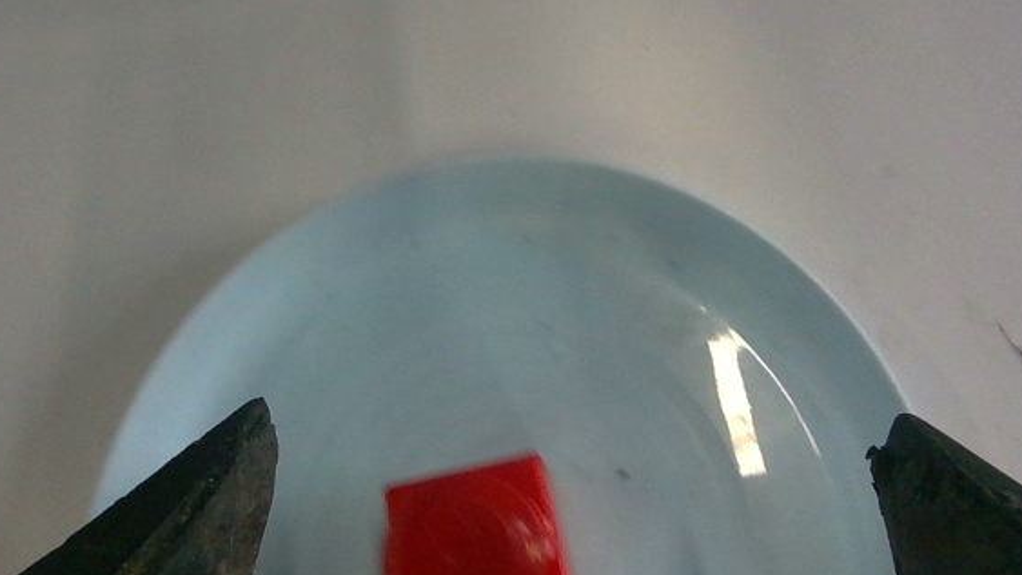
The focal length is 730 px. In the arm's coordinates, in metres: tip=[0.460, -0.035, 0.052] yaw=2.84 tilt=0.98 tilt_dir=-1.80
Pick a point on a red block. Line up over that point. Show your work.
Red block: at (474, 552)
Where the gripper would land: (584, 502)
Offset right in the picture ≈ -0.017 m
Offset up in the picture ≈ -0.015 m
Picture right, in the arm's axes = (cos(yaw), sin(yaw)) = (cos(2.84), sin(2.84)) = (-0.955, 0.297)
Picture up, in the arm's axes = (-sin(yaw), cos(yaw)) = (-0.297, -0.955)
Move = offset right · picture right + offset up · picture up = -0.017 · (-0.955, 0.297) + (-0.015) · (-0.297, -0.955) = (0.021, 0.009) m
Target = tip + move = (0.460, -0.035) + (0.021, 0.009) = (0.481, -0.026) m
Length of the move = √(0.021² + 0.009²) = 0.023 m
Lined up before the move (within 0.02 m)? 0.023 ≥ 0.02, so no
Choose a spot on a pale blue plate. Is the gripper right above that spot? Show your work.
Pale blue plate: at (643, 302)
Where the gripper would land: (584, 502)
Offset right in the picture ≈ 0.016 m
Offset up in the picture ≈ 0.049 m
Picture right, in the arm's axes = (cos(yaw), sin(yaw)) = (cos(2.84), sin(2.84)) = (-0.955, 0.297)
Picture up, in the arm's axes = (-sin(yaw), cos(yaw)) = (-0.297, -0.955)
Move = offset right · picture right + offset up · picture up = 0.016 · (-0.955, 0.297) + 0.049 · (-0.297, -0.955) = (-0.030, -0.042) m
Target = tip + move = (0.460, -0.035) + (-0.030, -0.042) = (0.430, -0.077) m
Length of the move = √((-0.030)² + (-0.042)²) = 0.052 m
Lined up (within 0.02 m)? 0.052 ≥ 0.02, so no
